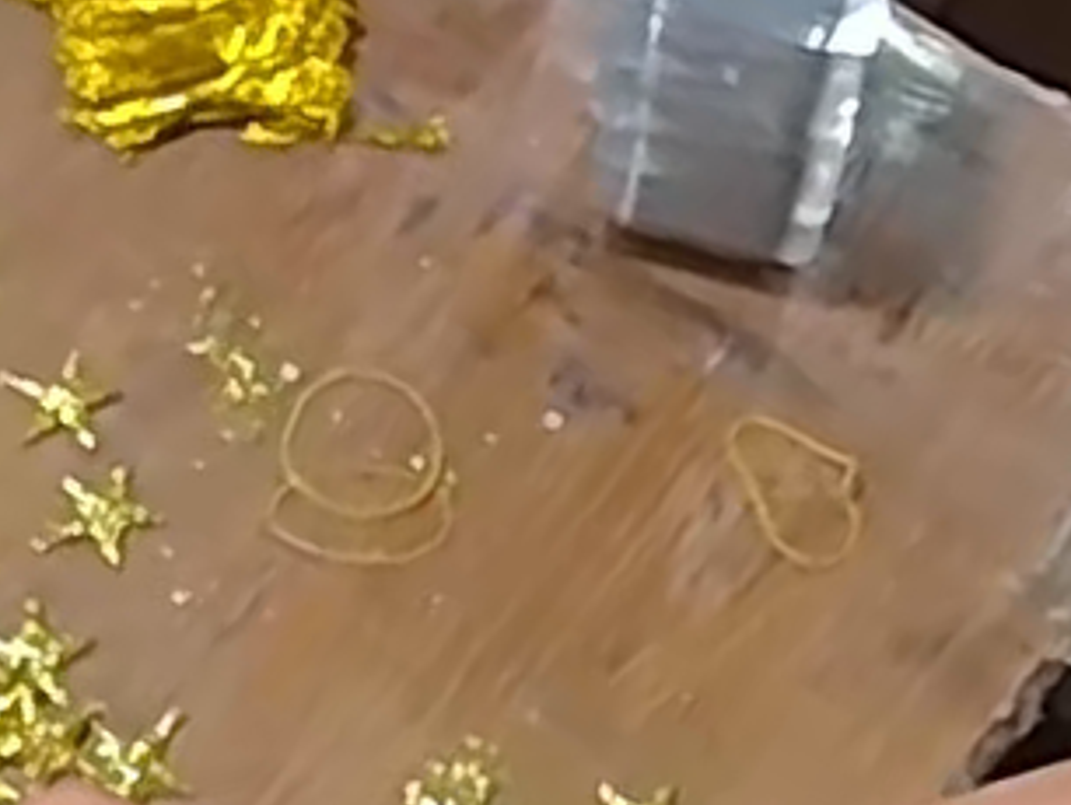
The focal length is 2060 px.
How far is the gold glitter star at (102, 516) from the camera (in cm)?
66.8
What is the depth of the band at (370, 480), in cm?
67.7
